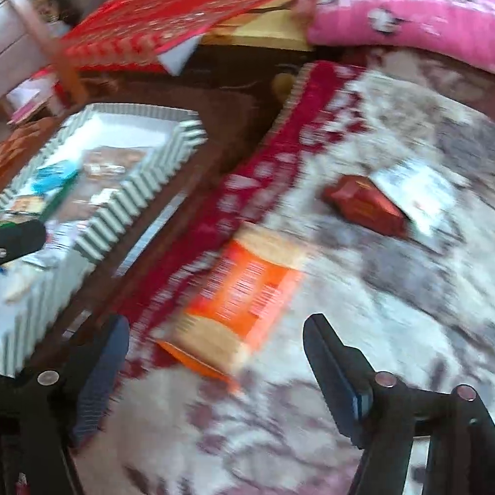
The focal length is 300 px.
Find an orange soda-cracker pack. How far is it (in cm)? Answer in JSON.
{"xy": [223, 324], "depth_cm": 19.6}
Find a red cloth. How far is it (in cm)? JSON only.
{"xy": [169, 6], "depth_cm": 79.1}
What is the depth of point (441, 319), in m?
0.17
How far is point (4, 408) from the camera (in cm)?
5.7
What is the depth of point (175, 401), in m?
0.19
